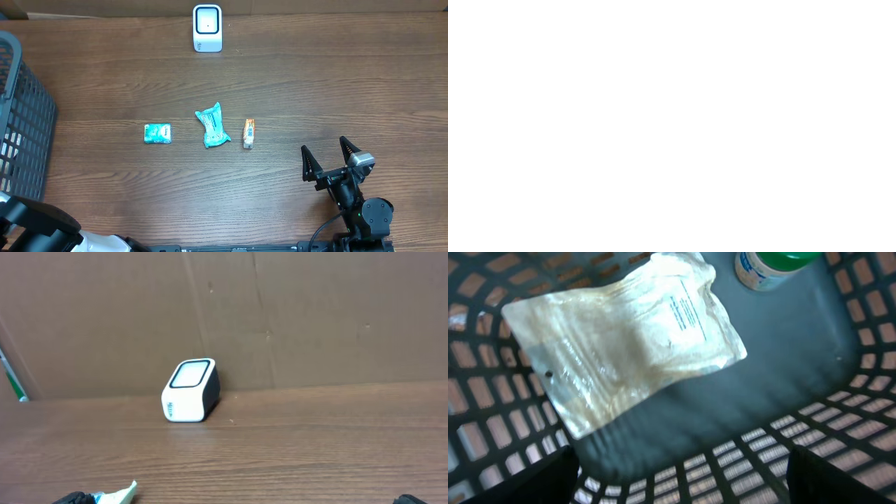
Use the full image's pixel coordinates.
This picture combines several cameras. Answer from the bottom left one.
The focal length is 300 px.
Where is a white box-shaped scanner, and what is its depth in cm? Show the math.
Pixel: (190, 389)
Endpoints: (163, 390), (219, 390)
Apparent size = 219 - 163 = 56 px
Physical size ≈ 11.4 cm
Distance from the camera = focal length · physical size / apparent size = 300 · 11.4 / 56 = 61.1 cm
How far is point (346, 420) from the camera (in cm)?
48.2
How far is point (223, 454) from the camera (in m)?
0.458
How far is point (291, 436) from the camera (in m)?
0.467
